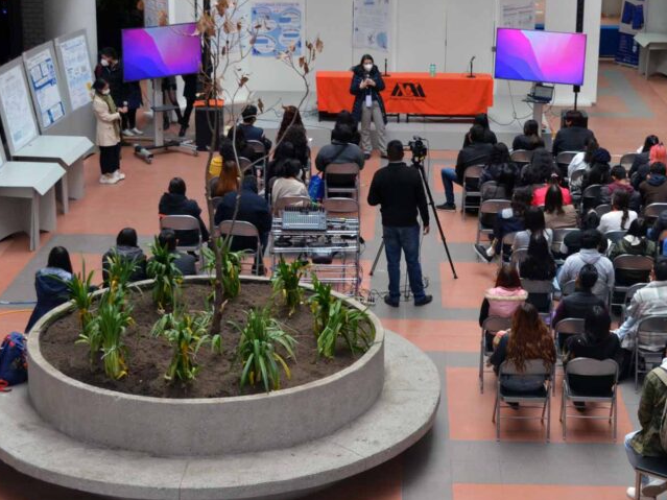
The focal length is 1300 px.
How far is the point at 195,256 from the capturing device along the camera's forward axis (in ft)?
42.4

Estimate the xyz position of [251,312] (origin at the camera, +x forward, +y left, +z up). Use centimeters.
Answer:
(1037, 65, -50)

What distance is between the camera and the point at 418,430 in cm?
968

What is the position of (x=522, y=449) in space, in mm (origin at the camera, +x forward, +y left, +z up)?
(10166, -1471, -1551)

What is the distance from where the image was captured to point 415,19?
21526mm

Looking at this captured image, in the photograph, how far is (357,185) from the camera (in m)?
15.4

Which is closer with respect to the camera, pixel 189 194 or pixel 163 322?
pixel 163 322

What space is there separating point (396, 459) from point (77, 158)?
719 cm

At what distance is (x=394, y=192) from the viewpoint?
12341 millimetres

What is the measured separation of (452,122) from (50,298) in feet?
36.8

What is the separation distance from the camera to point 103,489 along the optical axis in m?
8.74

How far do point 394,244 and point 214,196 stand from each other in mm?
2234

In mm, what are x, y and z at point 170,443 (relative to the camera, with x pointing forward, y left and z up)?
(9068, 1124, -1333)

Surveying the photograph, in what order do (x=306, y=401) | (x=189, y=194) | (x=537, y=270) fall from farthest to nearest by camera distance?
1. (x=189, y=194)
2. (x=537, y=270)
3. (x=306, y=401)

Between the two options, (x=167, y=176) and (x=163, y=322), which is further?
(x=167, y=176)

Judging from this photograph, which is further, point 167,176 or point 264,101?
point 264,101

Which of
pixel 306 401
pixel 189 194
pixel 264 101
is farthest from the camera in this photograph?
pixel 264 101

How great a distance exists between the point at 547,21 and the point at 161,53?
23.0 feet

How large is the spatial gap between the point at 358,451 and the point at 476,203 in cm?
722

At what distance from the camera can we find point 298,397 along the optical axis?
9185 millimetres

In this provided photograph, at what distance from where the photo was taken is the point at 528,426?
10.5 meters

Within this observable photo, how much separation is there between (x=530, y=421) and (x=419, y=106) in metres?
10.6

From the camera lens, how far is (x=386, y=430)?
959cm
